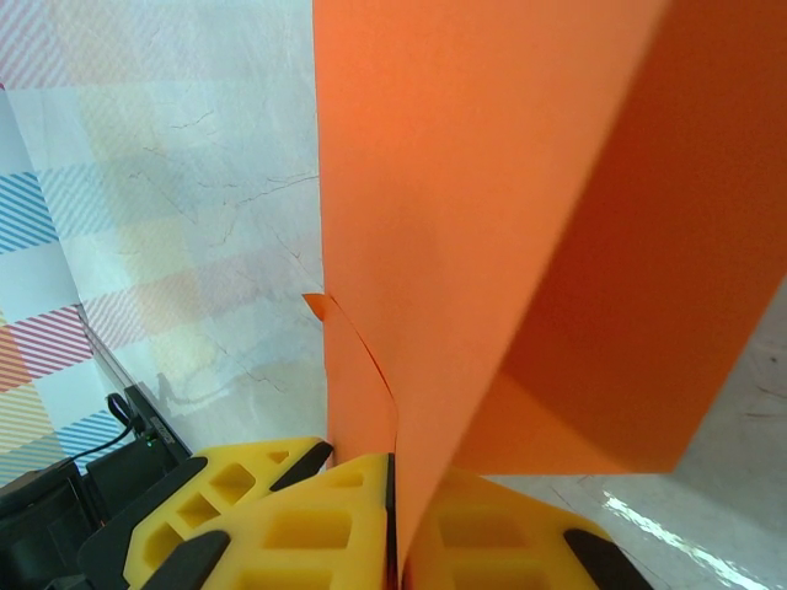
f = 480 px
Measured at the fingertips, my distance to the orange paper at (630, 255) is six centimetres.
